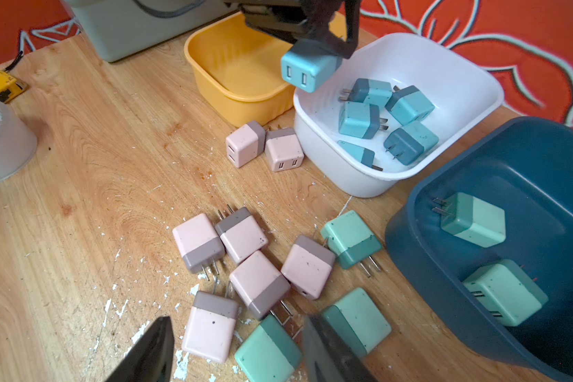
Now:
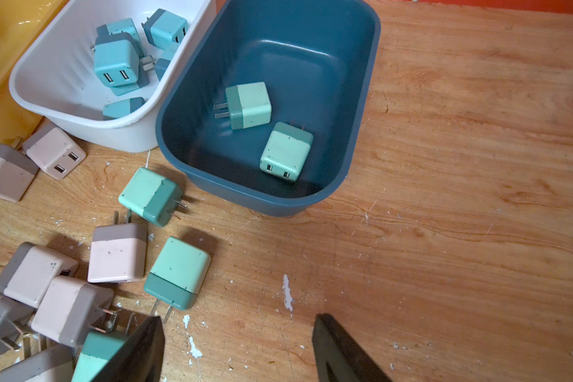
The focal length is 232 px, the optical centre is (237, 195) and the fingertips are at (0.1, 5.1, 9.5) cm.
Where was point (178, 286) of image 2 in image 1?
[358, 339]
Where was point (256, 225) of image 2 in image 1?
[433, 333]
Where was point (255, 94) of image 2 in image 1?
[492, 217]
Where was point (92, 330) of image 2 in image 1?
[271, 312]
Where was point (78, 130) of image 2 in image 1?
[317, 150]
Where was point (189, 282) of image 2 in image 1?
[370, 343]
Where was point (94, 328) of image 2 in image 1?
[271, 313]
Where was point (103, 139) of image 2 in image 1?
[329, 167]
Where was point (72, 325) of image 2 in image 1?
[263, 300]
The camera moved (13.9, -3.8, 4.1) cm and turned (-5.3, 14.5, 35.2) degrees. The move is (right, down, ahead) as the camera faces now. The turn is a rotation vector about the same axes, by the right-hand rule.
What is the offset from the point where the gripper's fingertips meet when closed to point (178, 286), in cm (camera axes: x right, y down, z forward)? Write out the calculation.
In image 1: (358, 339)
Lens distortion: small
With the camera's turn undone = (358, 339) rotated by (5.3, -14.5, -35.2) degrees = (335, 233)
Disparity in x = 335 - 178 = 157 px
Pixels from centre = 335 - 237 = 98 px
Depth = (focal length * move right - pixels from centre * move ahead) / disparity = (232 * 13.9 - 98 * 4.1) / 157 = (3224.8 - 401.8) / 157 = 2823 / 157 = 18.0 cm
Right of the camera: about -4.6 cm
Down from the camera: about 6.6 cm
From the fingertips = (right, down, depth) - fingertips = (-4.6, 6.6, 18.0) - (0.1, 5.1, 9.5) = (-4.7, 1.5, 8.5) cm
If I closed now, would that point be between the fingertips? no
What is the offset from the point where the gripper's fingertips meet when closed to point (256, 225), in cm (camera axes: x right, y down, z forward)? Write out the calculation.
In image 1: (433, 333)
Lens distortion: small
With the camera's turn undone = (433, 333) rotated by (5.3, -14.5, -35.2) degrees = (375, 192)
Disparity in x = 375 - 256 = 119 px
Pixels from centre = 375 - 237 = 138 px
Depth = (focal length * move right - pixels from centre * move ahead) / disparity = (232 * 13.9 - 138 * 4.1) / 119 = (3224.8 - 565.8) / 119 = 2659 / 119 = 22.3 cm
Right of the camera: about 1.8 cm
Down from the camera: about 2.7 cm
From the fingertips = (right, down, depth) - fingertips = (1.8, 2.7, 22.3) - (0.1, 5.1, 9.5) = (1.7, -2.4, 12.8) cm
If I closed now, would that point be between the fingertips? no
